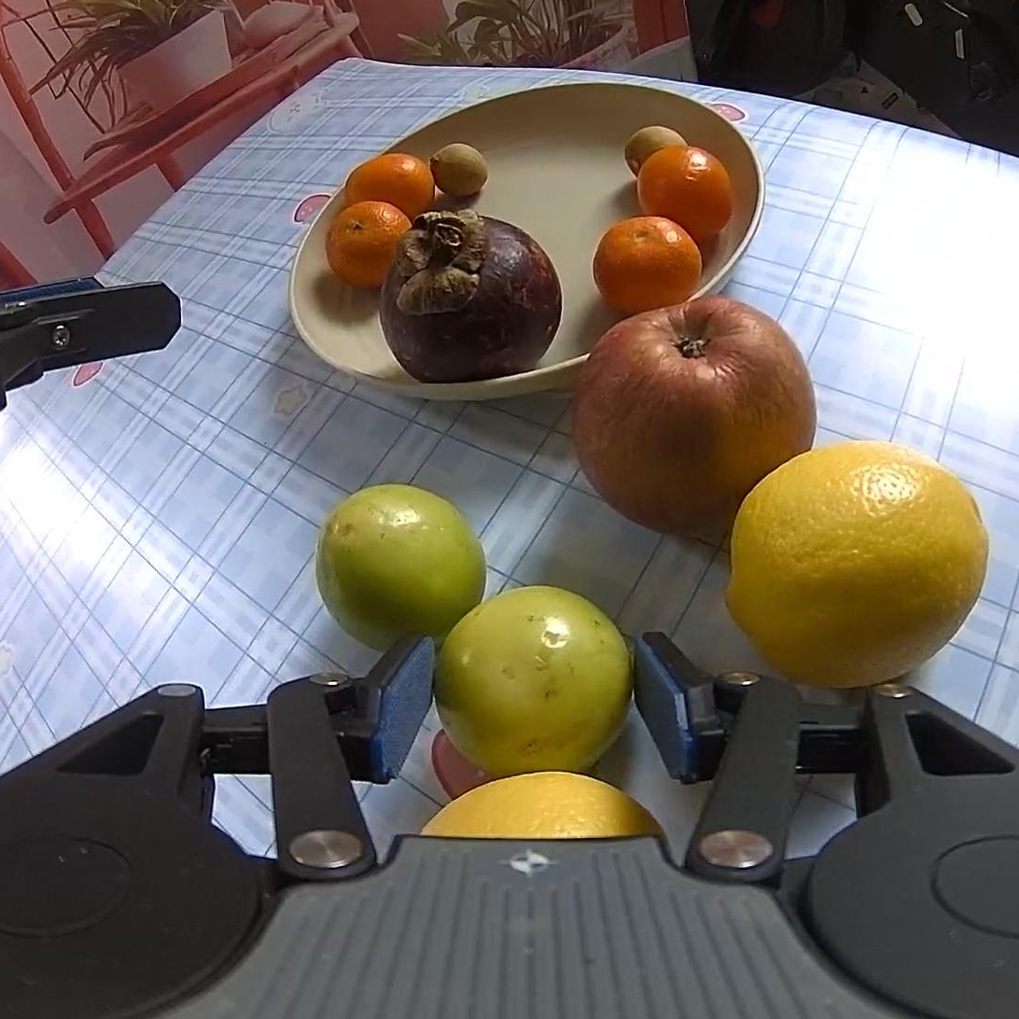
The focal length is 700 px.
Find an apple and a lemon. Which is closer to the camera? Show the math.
Apple: pixel (691, 411), depth ≈ 15.2 cm
Lemon: pixel (856, 562), depth ≈ 12.3 cm
Comparison: 12.3 < 15.2
Answer: lemon
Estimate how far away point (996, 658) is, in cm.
14.7
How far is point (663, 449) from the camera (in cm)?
15.6
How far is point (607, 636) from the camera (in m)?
0.133
